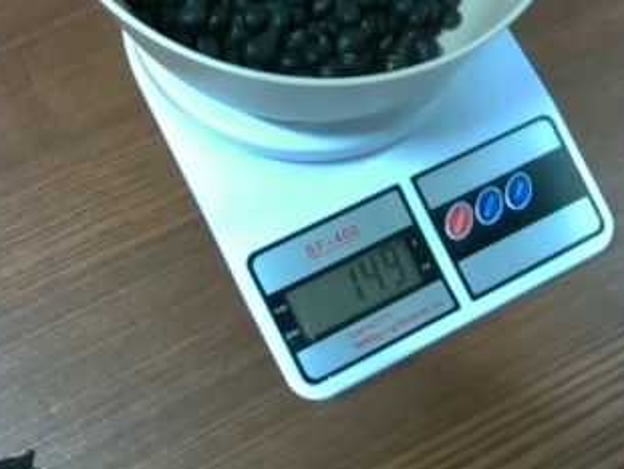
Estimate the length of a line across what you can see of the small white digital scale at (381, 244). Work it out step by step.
True span ≈ 15.0 cm
Edges: (210, 225), (530, 65)
Span in the image = √((530 - 210)² + (225 - 65)²) = 358 px
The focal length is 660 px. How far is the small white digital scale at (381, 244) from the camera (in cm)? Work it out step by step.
Distance = focal length · true span / span in the image = 660 · 15.0 / 358 = 27.7 cm
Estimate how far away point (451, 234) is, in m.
0.262
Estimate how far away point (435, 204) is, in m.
0.262
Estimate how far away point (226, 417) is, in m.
0.256
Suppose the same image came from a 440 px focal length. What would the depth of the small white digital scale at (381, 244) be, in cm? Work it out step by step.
Distance = focal length · true span / span in the image = 440 · 15.0 / 358 = 18.4 cm
